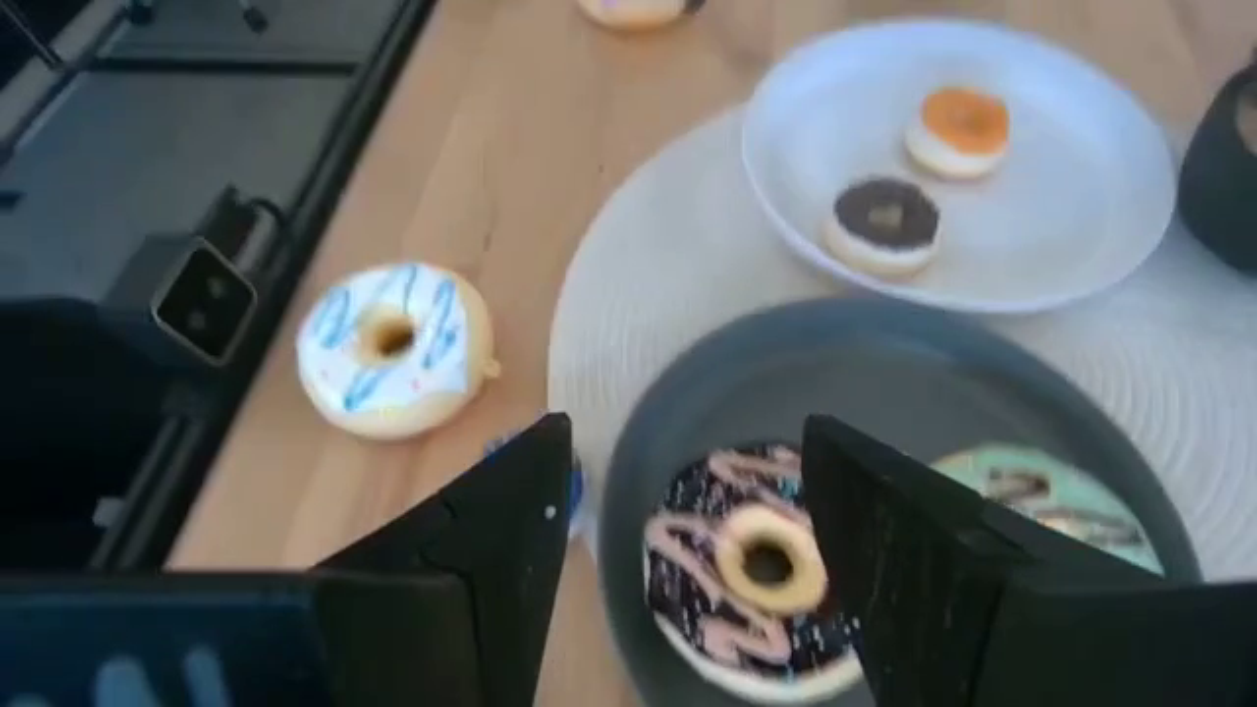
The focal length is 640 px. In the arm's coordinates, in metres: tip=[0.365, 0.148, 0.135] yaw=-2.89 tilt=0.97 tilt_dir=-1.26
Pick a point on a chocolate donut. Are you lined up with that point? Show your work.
Chocolate donut: at (757, 570)
Where the gripper would land if it went straight down: (689, 606)
Gap right in the image ≈ 0.023 m
Gap up in the image ≈ 0.014 m
Image right, in the arm's axes = (cos(yaw), sin(yaw)) = (cos(-2.89), sin(-2.89)) = (-0.969, -0.249)
Image up, in the arm's axes = (-sin(yaw), cos(yaw)) = (0.249, -0.969)
Move = gap right × image right + gap up × image up = 0.023 × (-0.969, -0.249) + 0.014 × (0.249, -0.969) = (-0.019, -0.019) m
Goal = tip + move = (0.365, 0.148) + (-0.019, -0.019) = (0.346, 0.129) m
Length of the move = √((-0.019)² + (-0.019)²) = 0.027 m
Lined up (within 0.02 m)? 0.027 ≥ 0.02, so no
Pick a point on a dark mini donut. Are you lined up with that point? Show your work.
Dark mini donut: at (886, 217)
Where the gripper would land if it went straight down: (689, 606)
Gap right in the image ≈ 0.097 m
Gap up in the image ≈ 0.165 m
Image right, in the arm's axes = (cos(yaw), sin(yaw)) = (cos(-2.89), sin(-2.89)) = (-0.969, -0.249)
Image up, in the arm's axes = (-sin(yaw), cos(yaw)) = (0.249, -0.969)
Move = gap right × image right + gap up × image up = 0.097 × (-0.969, -0.249) + 0.165 × (0.249, -0.969) = (-0.053, -0.184) m
Goal = tip + move = (0.365, 0.148) + (-0.053, -0.184) = (0.312, -0.036) m
Length of the move = √((-0.053)² + (-0.184)²) = 0.191 m
Lined up (within 0.02 m)? 0.191 ≥ 0.02, so no
